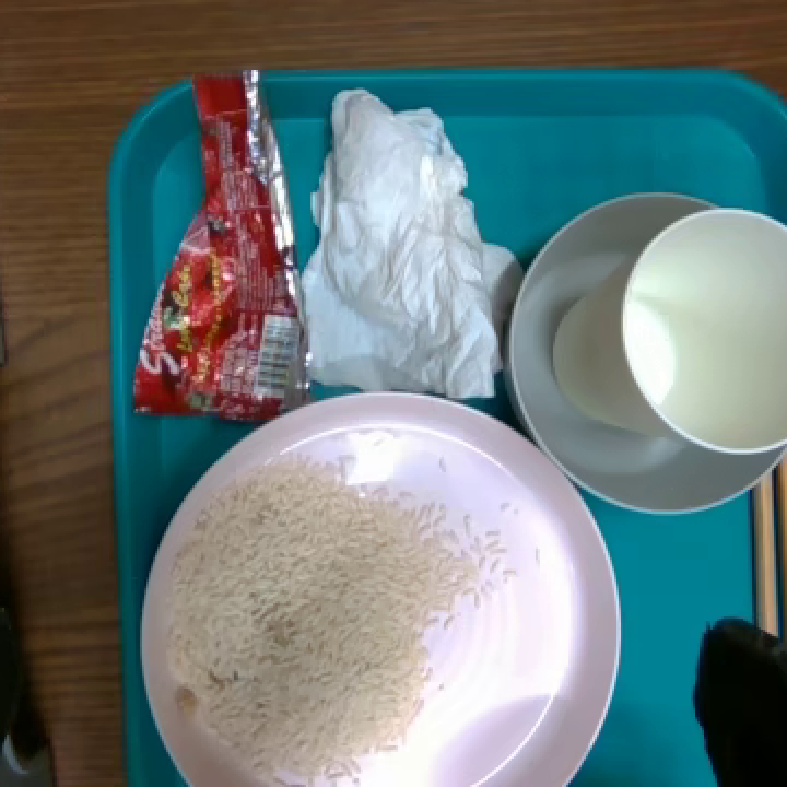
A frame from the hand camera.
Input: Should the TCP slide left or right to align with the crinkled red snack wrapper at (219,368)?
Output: Left
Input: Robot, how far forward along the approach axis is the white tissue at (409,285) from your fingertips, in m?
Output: 0.194 meters
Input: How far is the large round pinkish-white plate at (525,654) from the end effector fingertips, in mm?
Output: 223 millimeters
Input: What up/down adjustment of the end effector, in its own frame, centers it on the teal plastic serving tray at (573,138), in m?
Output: 0.036 meters up
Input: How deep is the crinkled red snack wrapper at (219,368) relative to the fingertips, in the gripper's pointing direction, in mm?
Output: 187 millimeters
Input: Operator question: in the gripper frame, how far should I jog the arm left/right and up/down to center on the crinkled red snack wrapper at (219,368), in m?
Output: 0.055 meters to the left, 0.043 meters down
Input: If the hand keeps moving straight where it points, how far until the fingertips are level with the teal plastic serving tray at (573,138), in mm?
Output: 259 millimeters
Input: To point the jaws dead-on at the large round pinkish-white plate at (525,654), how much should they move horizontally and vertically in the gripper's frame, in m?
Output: 0.069 meters to the right, 0.154 meters down
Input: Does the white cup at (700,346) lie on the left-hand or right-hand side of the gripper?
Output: Right
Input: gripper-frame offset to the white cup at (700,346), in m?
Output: 0.135 meters to the right, 0.034 meters down, 0.190 meters forward
